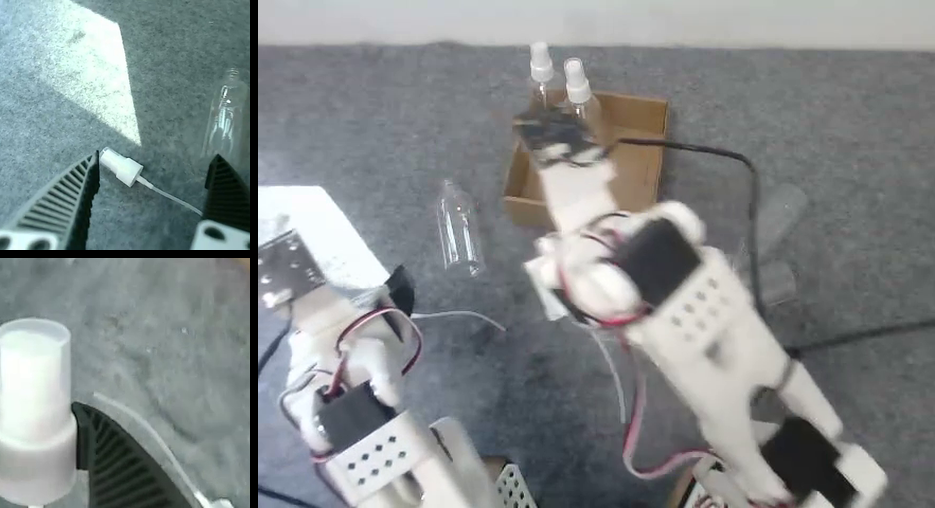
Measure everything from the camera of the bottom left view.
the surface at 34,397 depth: 4 inches.
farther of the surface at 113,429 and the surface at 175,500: The surface at 113,429.
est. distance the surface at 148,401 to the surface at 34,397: 7 inches.
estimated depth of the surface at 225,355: 11 inches.
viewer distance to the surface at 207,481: 12 inches.
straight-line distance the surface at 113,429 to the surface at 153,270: 7 inches.
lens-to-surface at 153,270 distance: 11 inches.
